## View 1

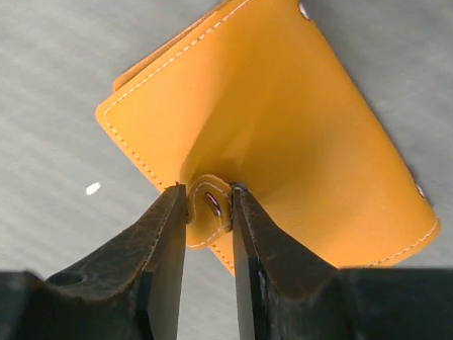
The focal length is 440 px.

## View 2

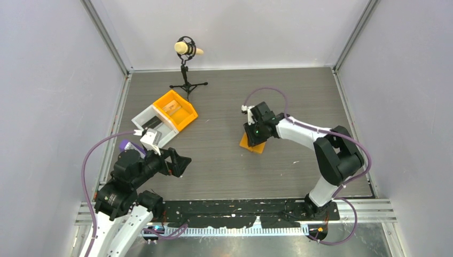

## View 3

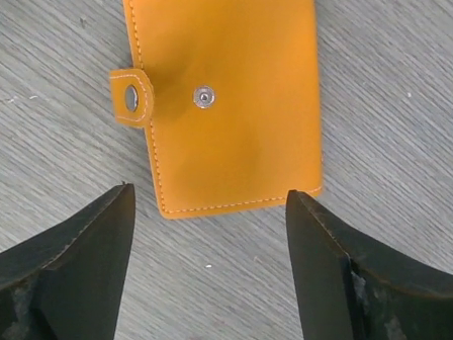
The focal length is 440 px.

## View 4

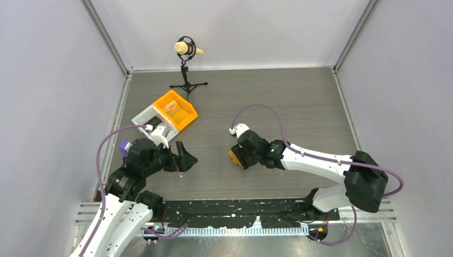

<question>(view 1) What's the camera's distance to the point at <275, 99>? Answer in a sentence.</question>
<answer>The depth of the point at <275, 99> is 13.9 cm.</answer>
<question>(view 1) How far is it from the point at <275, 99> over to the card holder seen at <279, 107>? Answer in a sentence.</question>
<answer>In the real scene, the point at <275, 99> and the card holder seen at <279, 107> are separated by 0.3 cm, point to point.</answer>
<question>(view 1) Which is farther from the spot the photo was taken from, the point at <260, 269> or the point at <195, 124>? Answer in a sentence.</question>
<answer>Out of the point at <260, 269> and the point at <195, 124>, the one further from the camera is the point at <195, 124>.</answer>
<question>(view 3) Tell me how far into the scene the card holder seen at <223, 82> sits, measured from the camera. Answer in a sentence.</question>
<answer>Judging by eye, the card holder seen at <223, 82> is 17.5 cm from the camera.</answer>
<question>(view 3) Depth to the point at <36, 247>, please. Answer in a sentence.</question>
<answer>The camera is separated from the point at <36, 247> by 9.1 cm.</answer>
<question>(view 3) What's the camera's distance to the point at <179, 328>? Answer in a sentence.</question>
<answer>The distance between the lens and the point at <179, 328> is 23.3 cm.</answer>
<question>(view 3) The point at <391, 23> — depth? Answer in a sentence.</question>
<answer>Relative to the camera, the point at <391, 23> sits at a depth of 19.6 cm.</answer>
